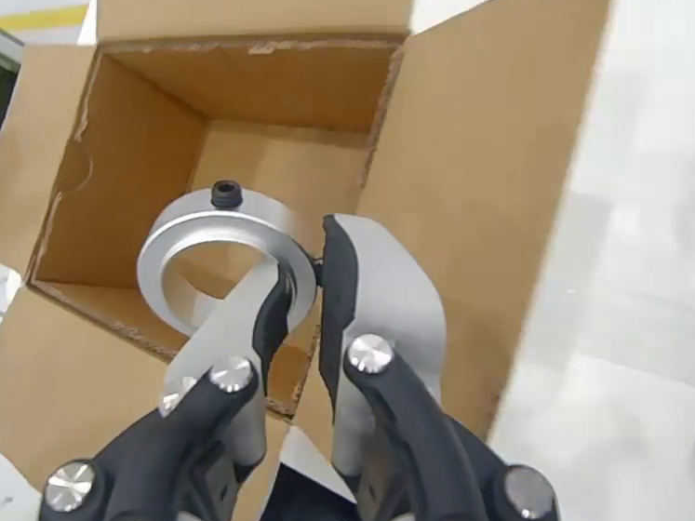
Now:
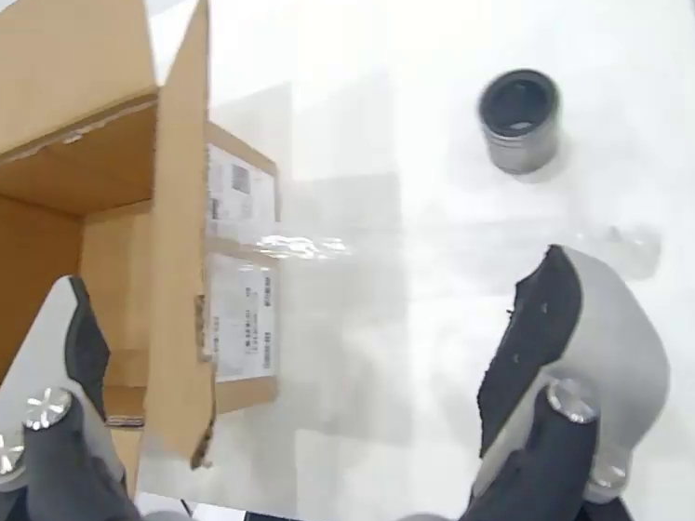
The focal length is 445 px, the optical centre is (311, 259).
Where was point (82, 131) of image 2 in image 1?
[280, 46]
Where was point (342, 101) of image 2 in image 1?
hidden
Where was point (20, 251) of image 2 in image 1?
[143, 143]
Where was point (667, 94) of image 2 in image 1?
out of view
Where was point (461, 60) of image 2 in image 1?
out of view
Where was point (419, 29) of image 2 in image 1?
out of view
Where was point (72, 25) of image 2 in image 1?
out of view
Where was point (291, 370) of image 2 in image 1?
hidden
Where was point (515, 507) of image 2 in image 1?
on the gripper
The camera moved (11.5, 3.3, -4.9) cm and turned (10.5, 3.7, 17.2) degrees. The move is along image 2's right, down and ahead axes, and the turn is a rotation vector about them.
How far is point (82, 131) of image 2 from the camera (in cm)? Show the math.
Same point in image 1: (280, 46)
Lens distortion: small
With the camera's turn undone = (280, 46) rotated by (-10.5, -3.7, -17.2) degrees = (207, 158)
Parallax in x = 207 - 82 = 125 px
Pixels from centre = 207 - 311 = -104 px
Depth = (focal length · move right - pixels from centre · move ahead) / parallax = (445 · 11.5 - (-104) · (-4.9)) / 125 = (5117.5 - 509.6) / 125 = 4607.9 / 125 = 36.9 cm
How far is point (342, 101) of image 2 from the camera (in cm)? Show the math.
Same point in image 1: hidden, so can't triangulate
Estimated depth ≈ 43.4 cm
